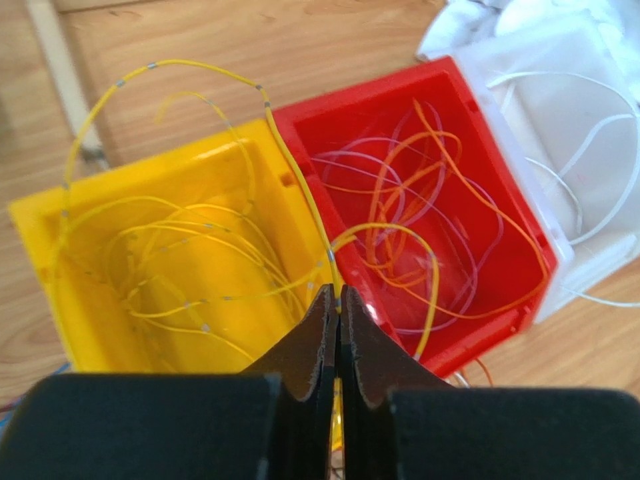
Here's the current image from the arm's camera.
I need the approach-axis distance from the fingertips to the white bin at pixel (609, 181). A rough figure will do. 17 cm
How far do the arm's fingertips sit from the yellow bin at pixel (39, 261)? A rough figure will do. 13 cm
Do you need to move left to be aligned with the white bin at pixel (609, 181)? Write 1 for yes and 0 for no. 0
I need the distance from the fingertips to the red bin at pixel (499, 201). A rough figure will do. 15 cm
